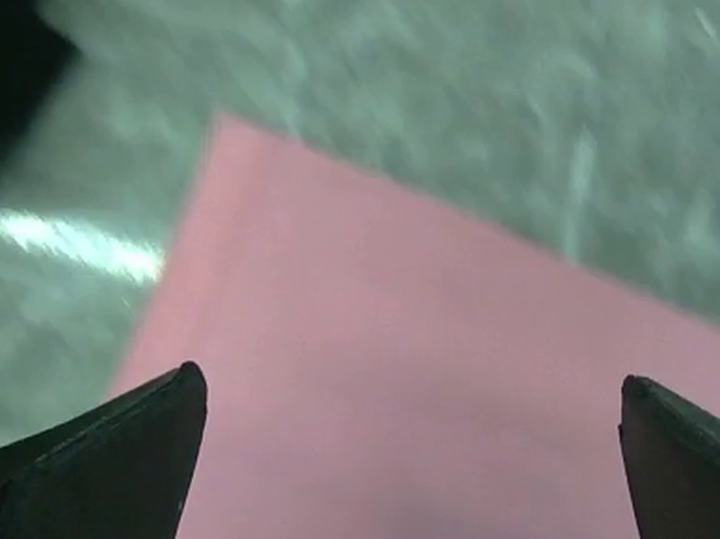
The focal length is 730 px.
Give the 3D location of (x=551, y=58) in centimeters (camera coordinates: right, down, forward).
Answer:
(8.5, -9.3, 31.9)

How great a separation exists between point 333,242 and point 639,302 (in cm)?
13.7

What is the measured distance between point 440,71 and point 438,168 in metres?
0.042

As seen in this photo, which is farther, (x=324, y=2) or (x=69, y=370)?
(x=324, y=2)

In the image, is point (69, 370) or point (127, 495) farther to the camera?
point (69, 370)

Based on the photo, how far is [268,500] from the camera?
0.940 feet

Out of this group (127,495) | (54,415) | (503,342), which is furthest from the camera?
(503,342)

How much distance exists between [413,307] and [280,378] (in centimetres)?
6.1

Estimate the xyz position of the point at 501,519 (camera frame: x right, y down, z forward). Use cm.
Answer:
(5.9, 10.5, 29.5)

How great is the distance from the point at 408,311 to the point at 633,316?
101mm

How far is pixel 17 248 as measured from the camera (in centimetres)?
28.6

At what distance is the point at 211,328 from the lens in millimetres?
291

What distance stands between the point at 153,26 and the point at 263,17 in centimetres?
4.3

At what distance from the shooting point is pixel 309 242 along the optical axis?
29.9 centimetres

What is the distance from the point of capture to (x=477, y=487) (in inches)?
11.65

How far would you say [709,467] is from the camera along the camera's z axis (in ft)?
0.309

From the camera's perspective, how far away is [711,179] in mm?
322

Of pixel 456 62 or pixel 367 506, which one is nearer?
pixel 367 506

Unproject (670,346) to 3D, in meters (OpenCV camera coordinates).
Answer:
(0.139, 0.034, 0.311)

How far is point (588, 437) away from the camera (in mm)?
303

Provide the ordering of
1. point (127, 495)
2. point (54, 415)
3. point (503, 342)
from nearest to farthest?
point (127, 495), point (54, 415), point (503, 342)

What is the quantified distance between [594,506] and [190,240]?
0.201 metres

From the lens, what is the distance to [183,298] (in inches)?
11.46
